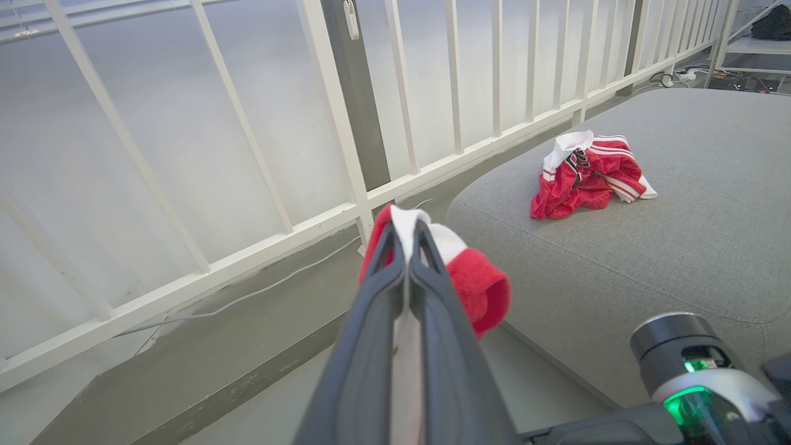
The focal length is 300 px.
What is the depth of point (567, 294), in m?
0.457
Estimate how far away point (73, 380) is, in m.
0.639
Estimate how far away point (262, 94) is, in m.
0.820
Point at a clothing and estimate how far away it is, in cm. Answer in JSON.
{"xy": [591, 169], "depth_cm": 48.2}
